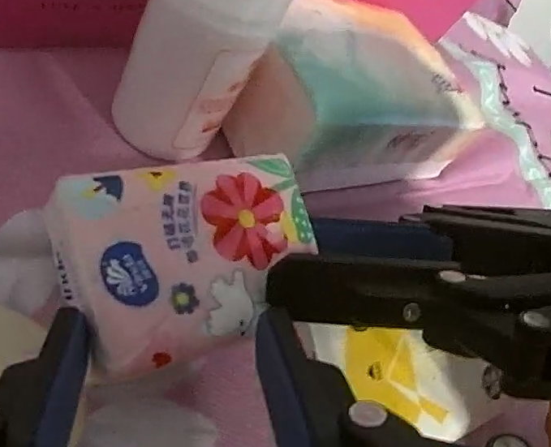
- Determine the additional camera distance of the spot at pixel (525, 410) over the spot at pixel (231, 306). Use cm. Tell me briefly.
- 8.9cm farther.
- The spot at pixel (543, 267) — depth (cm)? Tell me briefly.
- Roughly 16.3cm from the viewpoint.
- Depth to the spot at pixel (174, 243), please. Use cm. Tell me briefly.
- Close to 12.3cm.
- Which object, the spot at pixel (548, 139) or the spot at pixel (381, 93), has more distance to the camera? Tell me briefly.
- The spot at pixel (548, 139) is more distant.
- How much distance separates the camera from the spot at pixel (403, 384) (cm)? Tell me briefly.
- Depth: 17.5cm.
